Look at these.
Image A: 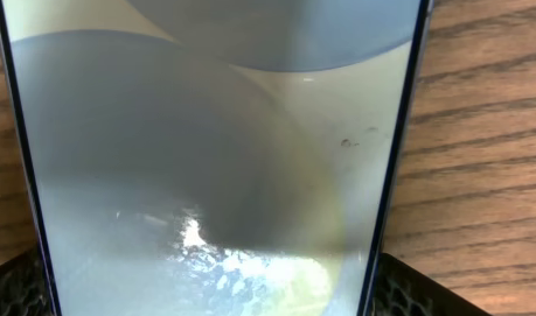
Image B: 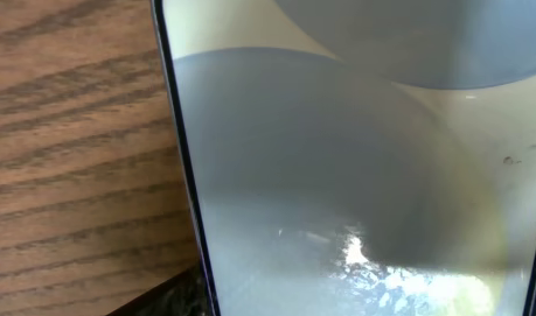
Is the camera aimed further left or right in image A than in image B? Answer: right
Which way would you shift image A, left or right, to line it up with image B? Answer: right
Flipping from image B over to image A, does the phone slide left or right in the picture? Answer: left
